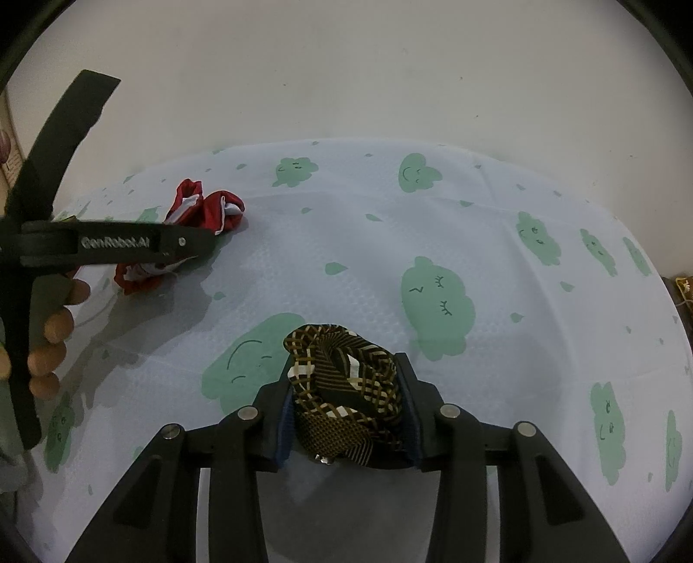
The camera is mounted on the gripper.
Camera-to-surface at column 215, row 454 range?
Options: 57mm | 28mm
57mm

How much further from the camera does the surface at column 341, row 151 appear to be than the surface at column 519, row 223?
Options: 39mm | 9mm | 79mm | 19mm
79mm

is the surface at column 272, row 127 further away than 500mm from cam
Options: Yes | No
No

